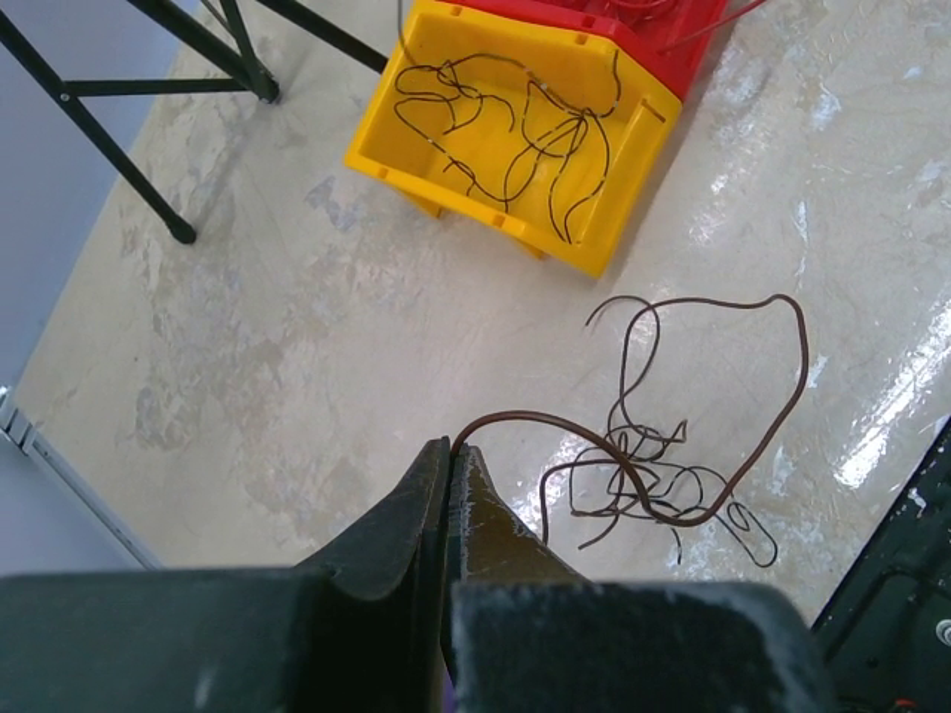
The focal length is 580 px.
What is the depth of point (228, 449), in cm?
49.1
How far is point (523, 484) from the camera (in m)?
0.394
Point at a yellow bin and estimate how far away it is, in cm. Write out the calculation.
Location: (559, 152)
Opposite edges: (388, 66), (642, 182)
Size in the image = sqrt((642 - 388)^2 + (182 - 66)^2) = 279 px
Real size ≈ 18.0 cm
Distance from the camera = focal length * real size / size in the image = 580 * 18.0 / 279 = 37.4 cm
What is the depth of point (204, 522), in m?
0.492
